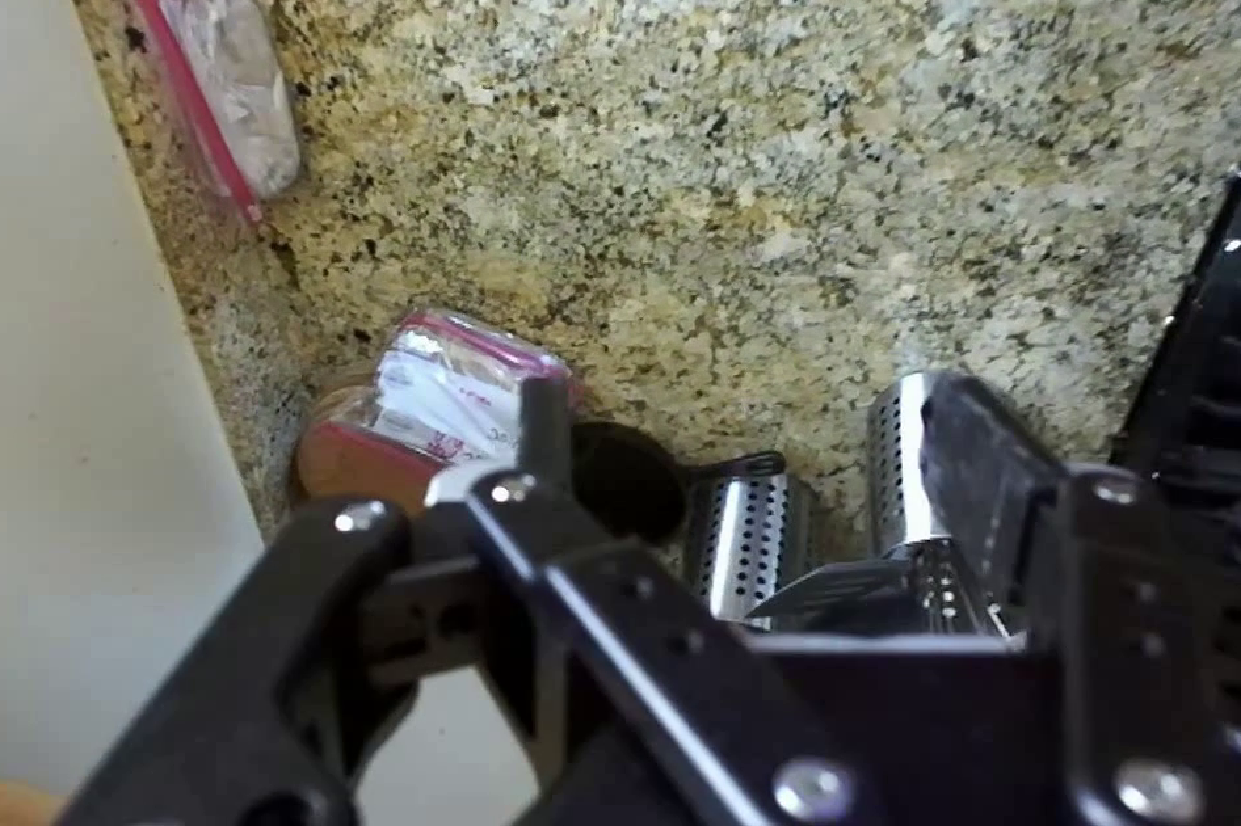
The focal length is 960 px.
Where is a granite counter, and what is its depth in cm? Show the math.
Location: (718, 169)
Endpoints: (152, 217), (1212, 217)
Span in pixels = 1212 - 152 = 1060 px
Real span: about 75.9 cm
Distance from the camera = focal length * real span / span in pixels = 960 * 75.9 / 1060 = 68.7 cm
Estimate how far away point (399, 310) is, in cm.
87.6
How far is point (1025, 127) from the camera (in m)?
0.64
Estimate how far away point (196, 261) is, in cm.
78.2
